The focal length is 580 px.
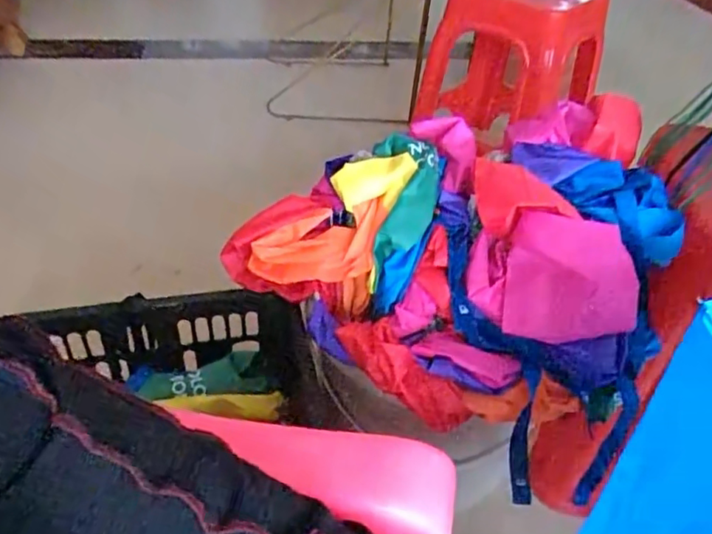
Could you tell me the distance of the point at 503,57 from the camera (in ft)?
5.660

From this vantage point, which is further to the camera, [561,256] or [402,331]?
[402,331]

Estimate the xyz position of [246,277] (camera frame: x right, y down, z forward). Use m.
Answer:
(-0.142, 0.014, 0.762)

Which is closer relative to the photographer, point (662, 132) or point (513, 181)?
point (513, 181)

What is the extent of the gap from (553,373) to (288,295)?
0.333 metres

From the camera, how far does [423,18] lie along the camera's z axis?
6.328 feet

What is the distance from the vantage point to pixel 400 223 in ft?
2.233

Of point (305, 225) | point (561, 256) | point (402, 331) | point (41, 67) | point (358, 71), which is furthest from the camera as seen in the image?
point (358, 71)

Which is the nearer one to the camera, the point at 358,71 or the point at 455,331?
the point at 455,331

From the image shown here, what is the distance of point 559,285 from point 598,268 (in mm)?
41

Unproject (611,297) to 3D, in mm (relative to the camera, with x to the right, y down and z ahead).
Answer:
(248, 30, 562)

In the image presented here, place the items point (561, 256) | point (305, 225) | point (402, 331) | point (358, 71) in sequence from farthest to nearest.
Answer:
point (358, 71), point (305, 225), point (402, 331), point (561, 256)

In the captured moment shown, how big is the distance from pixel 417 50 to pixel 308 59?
0.417m

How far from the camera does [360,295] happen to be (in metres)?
0.711

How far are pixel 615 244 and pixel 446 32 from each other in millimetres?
1588

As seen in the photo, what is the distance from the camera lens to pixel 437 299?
65.7cm

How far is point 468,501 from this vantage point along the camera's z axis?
794 mm

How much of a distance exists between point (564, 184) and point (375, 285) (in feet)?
0.794

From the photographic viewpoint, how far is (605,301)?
1.853 ft

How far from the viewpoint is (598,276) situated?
0.571m

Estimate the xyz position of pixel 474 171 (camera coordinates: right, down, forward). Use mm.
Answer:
(128, -103, 628)

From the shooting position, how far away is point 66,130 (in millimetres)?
2040

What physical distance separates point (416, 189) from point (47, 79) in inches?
64.71
